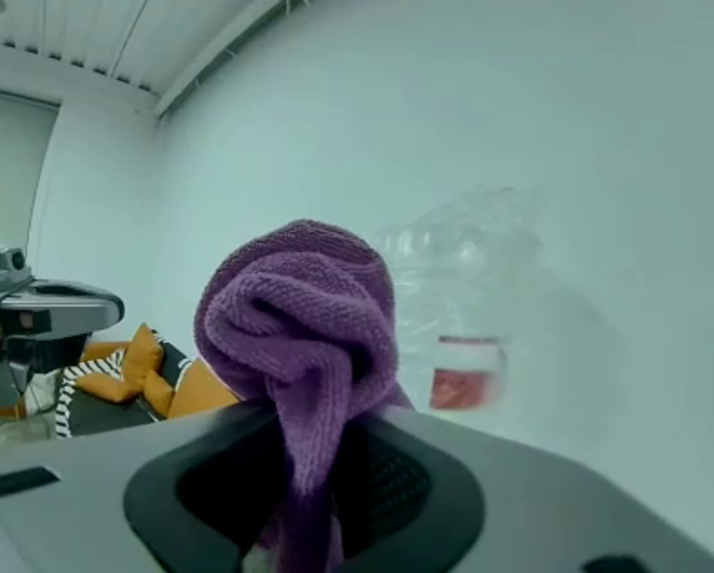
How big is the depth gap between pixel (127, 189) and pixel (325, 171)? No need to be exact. 79 cm.
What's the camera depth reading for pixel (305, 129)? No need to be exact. 96 cm.
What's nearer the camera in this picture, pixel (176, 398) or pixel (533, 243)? Pixel (533, 243).
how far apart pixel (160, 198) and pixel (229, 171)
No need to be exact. 117 cm.
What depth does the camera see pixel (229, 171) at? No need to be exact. 125 cm.
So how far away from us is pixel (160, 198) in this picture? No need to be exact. 187 cm.
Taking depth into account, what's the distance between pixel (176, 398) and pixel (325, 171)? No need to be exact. 119 cm.
